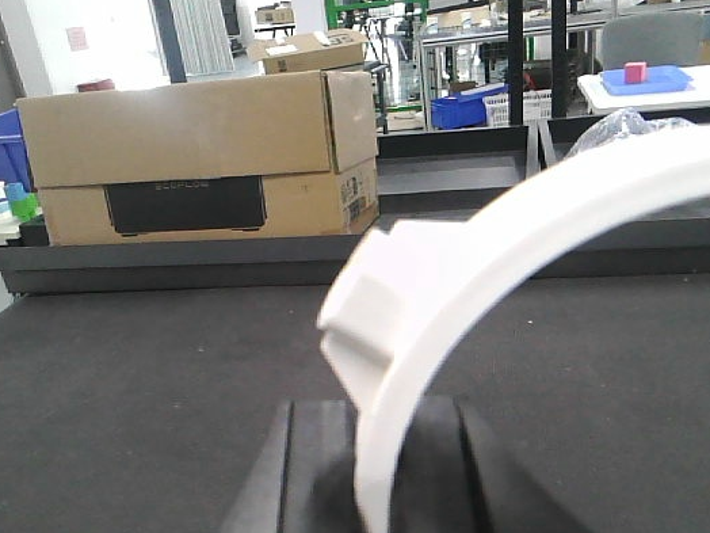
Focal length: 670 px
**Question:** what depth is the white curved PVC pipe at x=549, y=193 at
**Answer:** Its depth is about 8.6 cm.

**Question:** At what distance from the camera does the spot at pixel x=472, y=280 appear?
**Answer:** Somewhere near 8.0 cm.

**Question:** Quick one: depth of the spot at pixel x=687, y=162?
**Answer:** Around 7.8 cm.

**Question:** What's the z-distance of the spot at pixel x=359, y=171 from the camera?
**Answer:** 103.7 cm.

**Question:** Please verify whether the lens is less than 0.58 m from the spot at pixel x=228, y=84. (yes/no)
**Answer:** No

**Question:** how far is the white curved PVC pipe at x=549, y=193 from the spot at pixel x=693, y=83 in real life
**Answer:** approx 217.1 cm

